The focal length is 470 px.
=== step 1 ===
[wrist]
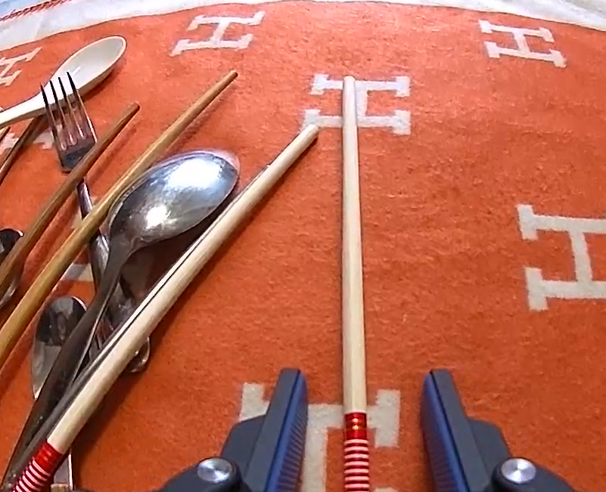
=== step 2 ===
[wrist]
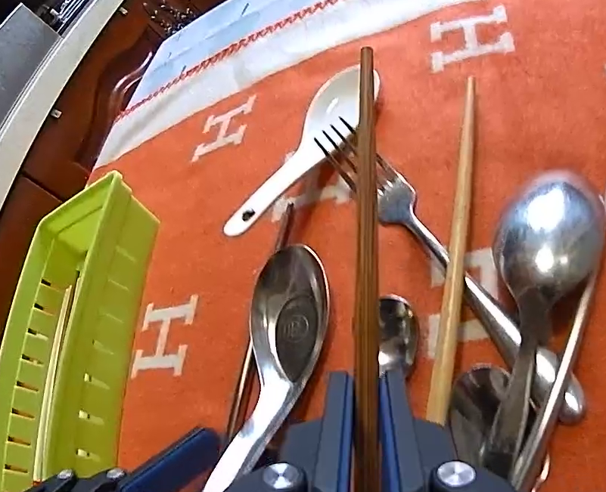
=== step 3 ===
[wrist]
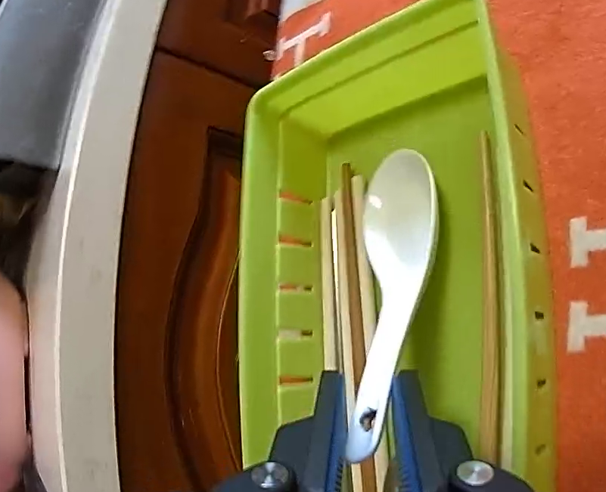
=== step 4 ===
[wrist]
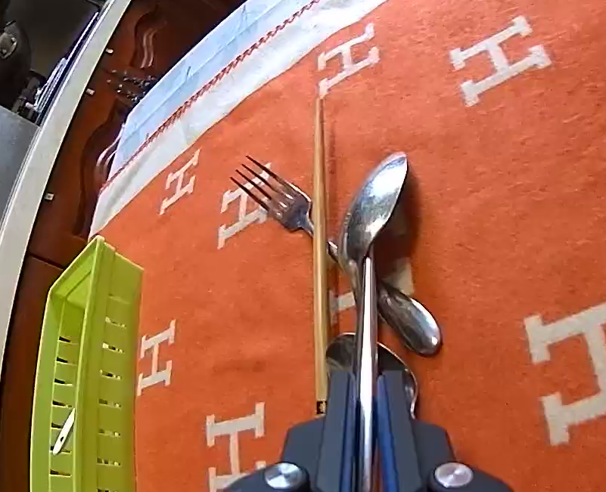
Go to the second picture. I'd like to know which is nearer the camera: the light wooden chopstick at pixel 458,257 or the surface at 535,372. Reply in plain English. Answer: The surface at 535,372 sits closer.
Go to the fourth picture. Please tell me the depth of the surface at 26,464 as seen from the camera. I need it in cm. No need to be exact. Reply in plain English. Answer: It's roughly 41 centimeters from the lens.
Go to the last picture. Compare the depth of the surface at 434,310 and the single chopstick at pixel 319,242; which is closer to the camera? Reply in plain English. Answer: The surface at 434,310 is in front.
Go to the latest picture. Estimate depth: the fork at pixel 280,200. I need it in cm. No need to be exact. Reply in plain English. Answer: Approximately 27 centimeters.
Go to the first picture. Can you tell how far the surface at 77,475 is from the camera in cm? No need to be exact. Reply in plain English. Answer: Depth: 12 centimeters.
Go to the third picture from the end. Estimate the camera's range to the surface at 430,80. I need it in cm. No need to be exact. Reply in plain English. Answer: Close to 22 centimeters.
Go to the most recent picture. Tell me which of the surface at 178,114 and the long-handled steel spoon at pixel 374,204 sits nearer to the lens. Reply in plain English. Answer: The long-handled steel spoon at pixel 374,204, by the look of it.
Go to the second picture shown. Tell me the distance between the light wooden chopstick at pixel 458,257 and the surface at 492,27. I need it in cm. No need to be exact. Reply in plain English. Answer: 14 centimeters
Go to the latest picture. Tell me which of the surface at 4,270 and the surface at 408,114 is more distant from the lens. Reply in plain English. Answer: The surface at 4,270.
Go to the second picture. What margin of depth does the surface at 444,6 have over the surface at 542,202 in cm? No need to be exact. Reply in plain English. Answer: I'd say 10 centimeters.
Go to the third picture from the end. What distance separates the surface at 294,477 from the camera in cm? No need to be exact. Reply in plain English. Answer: Approximately 8 centimeters.
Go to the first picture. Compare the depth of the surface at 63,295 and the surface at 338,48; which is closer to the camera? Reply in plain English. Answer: That's the surface at 63,295.
